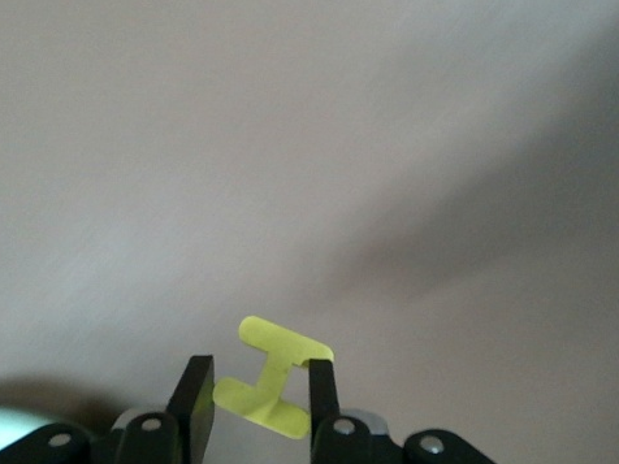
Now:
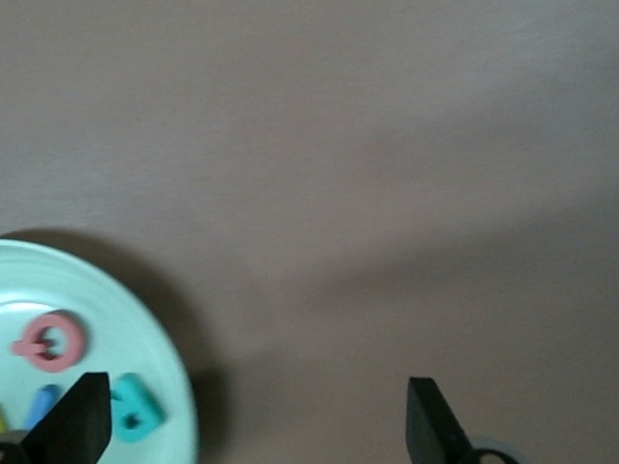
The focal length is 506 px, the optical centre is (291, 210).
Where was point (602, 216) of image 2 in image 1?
[578, 185]
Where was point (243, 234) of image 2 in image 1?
[186, 321]
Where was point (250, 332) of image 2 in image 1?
[227, 421]
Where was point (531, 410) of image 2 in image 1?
[566, 427]
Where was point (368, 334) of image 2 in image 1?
[353, 391]
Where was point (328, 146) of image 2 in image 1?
[243, 201]
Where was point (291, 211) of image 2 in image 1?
[227, 282]
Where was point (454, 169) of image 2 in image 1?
[388, 184]
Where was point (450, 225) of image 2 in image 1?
[404, 247]
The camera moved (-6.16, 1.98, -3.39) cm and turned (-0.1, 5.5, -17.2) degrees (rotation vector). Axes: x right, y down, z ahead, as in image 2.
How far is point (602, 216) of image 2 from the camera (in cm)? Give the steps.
Same point in image 1: (578, 185)
Lens distortion: small
Without the rotation = (578, 185) rotated by (0.1, -5.5, 17.2) degrees = (513, 260)
Parallax in x = 513 − 602 = -89 px
Pixels from centre = 513 − 291 = 222 px
Depth = (focal length × move right − pixels from centre × move ahead) ÷ parallax = (506 × (-6.16) − 222 × (-3.39)) ÷ (-89) = (-3116.96 − (-752.58)) ÷ (-89) = -2364.38 ÷ (-89) = 26.6 cm
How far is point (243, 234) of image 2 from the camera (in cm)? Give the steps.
Same point in image 1: (186, 321)
Lens distortion: small
Without the rotation = (186, 321) rotated by (0.1, -5.5, 17.2) degrees = (106, 279)
Parallax in x = 106 − 243 = -137 px
Pixels from centre = 106 − 291 = -185 px
Depth = (focal length × move right − pixels from centre × move ahead) ÷ parallax = (506 × (-6.16) − (-185) × (-3.39)) ÷ (-137) = (-3116.96 − 627.15) ÷ (-137) = -3744.11 ÷ (-137) = 27.3 cm
